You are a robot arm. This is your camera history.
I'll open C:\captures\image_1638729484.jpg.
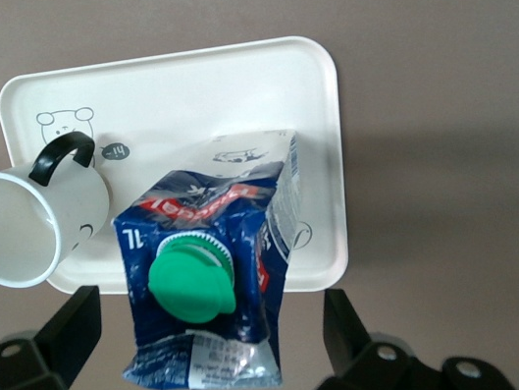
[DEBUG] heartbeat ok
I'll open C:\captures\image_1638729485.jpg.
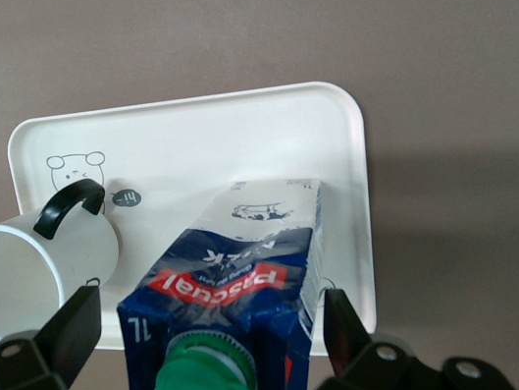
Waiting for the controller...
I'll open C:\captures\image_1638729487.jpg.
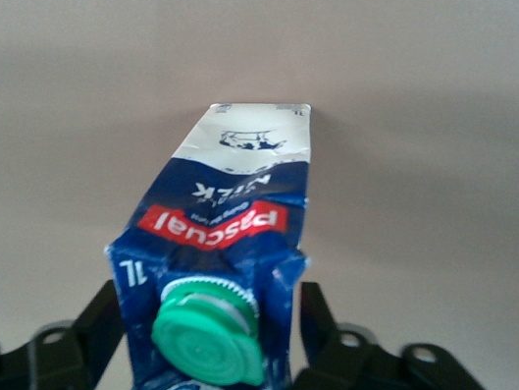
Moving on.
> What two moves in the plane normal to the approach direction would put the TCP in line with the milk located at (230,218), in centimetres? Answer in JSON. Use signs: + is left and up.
{"left_cm": -0.7, "up_cm": 4.1}
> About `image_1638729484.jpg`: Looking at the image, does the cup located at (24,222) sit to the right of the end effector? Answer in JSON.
{"estimate": false}
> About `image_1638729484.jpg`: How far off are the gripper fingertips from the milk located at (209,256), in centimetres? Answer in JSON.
{"estimate_cm": 3.6}
